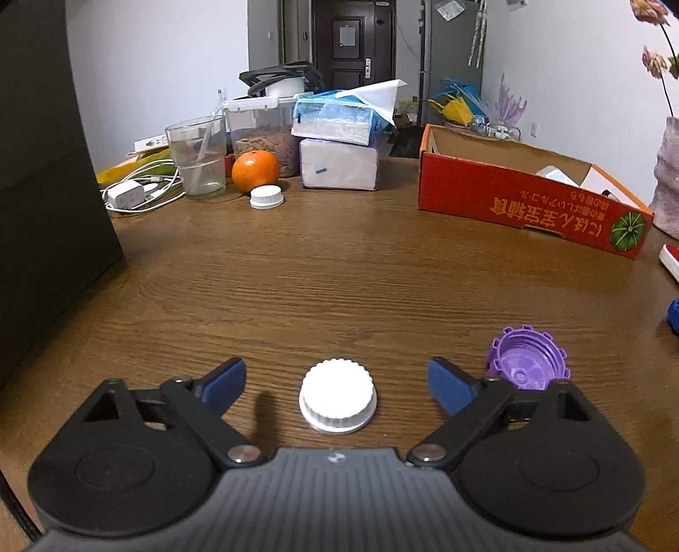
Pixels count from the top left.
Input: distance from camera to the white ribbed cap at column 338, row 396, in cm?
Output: 15.2 centimeters
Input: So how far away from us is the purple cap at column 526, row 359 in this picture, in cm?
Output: 16.9 centimeters
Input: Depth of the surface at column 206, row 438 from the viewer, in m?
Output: 0.063 meters
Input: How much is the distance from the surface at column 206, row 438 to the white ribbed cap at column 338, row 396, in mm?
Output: 96 millimeters
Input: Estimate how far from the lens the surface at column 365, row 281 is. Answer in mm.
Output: 252 millimeters
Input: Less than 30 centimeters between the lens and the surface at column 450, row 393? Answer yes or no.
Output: yes
